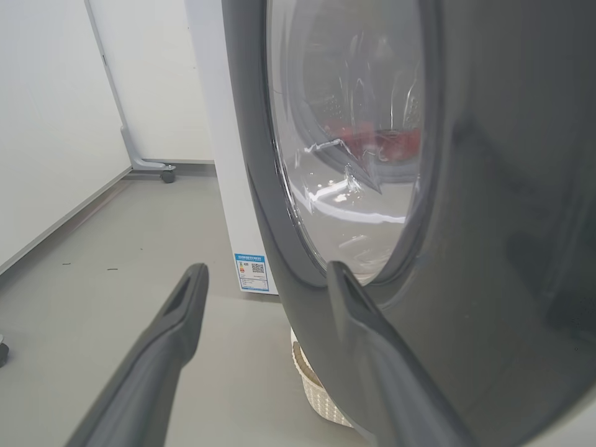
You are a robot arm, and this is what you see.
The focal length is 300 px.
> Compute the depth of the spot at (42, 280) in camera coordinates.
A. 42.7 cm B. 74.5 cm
B.
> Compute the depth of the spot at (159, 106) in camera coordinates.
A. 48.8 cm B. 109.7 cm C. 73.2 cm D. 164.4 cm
B.
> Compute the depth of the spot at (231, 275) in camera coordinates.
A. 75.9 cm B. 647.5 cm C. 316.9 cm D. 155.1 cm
A.
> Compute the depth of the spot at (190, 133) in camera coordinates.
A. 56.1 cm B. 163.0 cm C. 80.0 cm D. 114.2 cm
D.
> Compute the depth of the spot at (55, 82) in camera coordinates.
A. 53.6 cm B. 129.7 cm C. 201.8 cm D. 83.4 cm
D.
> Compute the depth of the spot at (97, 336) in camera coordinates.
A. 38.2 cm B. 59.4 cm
B.
